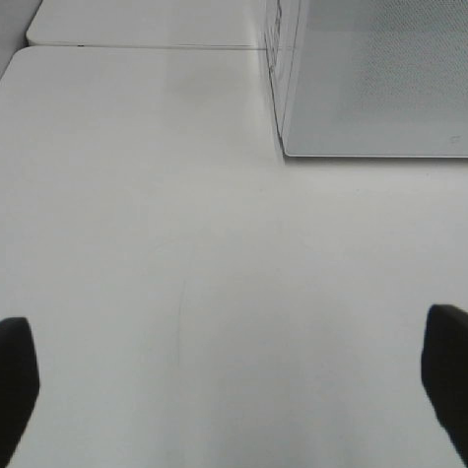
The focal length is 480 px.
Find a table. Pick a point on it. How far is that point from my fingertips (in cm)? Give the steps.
Where the fingertips would meet: at (224, 342), depth: about 12.1 cm
Table: at (148, 43), depth: about 71.3 cm
Forward = object depth - fingertip depth = 71.3 - 12.1 = 59.2 cm
Right of the fingertips: about -11.2 cm
Down from the fingertips: about -28.2 cm
Total distance = sqrt(forward^2 + right^2 + down^2) = sqrt(59.2^2 + (-11.2)^2 + (-28.2)^2) = 66.5 cm
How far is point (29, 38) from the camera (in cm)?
70.7
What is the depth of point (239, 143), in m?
0.57
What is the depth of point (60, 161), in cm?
53.8
